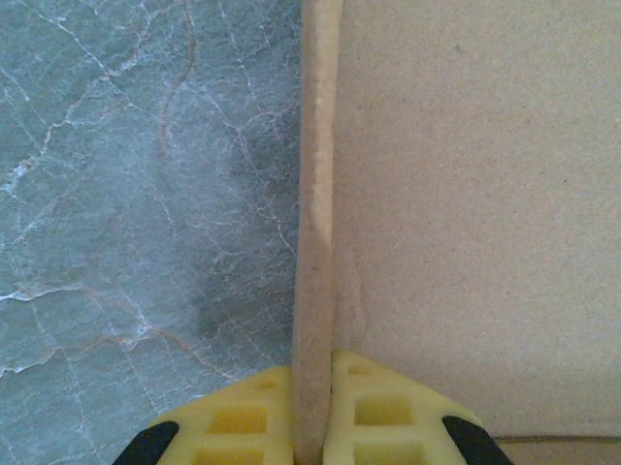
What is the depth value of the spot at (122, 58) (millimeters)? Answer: Roughly 95 mm from the viewpoint.
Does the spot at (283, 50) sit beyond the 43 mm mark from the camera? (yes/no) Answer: yes
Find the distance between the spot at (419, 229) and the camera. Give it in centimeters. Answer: 10.5 cm from the camera.
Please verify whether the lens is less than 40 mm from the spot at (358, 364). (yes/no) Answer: no
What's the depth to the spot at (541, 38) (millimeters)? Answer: Maybe 98 mm.
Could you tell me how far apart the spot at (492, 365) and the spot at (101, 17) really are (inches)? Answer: roughly 5.6 in
